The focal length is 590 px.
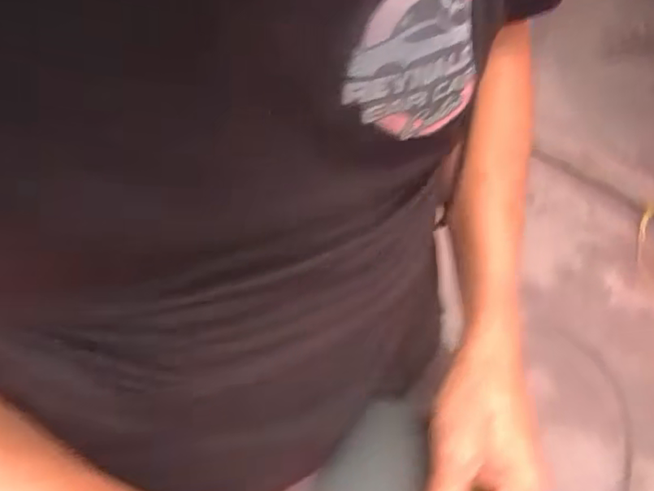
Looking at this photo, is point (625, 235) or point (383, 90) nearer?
point (383, 90)

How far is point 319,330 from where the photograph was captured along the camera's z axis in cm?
32.2

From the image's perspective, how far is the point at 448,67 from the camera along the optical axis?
24.7cm

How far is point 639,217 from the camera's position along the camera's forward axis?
1632 millimetres

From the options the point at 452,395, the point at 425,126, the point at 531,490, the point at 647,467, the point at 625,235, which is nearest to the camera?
the point at 425,126

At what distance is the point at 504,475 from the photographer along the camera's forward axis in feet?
1.126

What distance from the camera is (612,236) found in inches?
64.02

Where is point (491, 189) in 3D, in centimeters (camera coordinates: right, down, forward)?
(11.9, -4.0, 40.5)

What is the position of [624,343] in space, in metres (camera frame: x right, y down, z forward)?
(0.783, 0.260, 1.440)

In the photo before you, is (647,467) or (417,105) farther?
(647,467)

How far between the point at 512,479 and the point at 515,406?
0.136ft

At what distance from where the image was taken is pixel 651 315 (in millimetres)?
1461

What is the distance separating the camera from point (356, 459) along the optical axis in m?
0.446

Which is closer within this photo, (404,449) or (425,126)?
(425,126)

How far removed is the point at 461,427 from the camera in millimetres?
354

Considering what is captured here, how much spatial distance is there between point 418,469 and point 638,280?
1359mm

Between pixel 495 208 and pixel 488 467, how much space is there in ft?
0.557

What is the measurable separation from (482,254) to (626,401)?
1.193 meters

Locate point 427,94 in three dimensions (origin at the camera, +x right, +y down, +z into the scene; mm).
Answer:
(44, -65, 248)

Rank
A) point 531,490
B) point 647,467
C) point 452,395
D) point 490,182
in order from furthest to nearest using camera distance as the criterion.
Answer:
1. point 647,467
2. point 490,182
3. point 452,395
4. point 531,490

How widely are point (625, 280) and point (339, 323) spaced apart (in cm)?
146.9

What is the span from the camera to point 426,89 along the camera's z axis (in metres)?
0.246

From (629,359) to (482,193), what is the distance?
125.1 cm
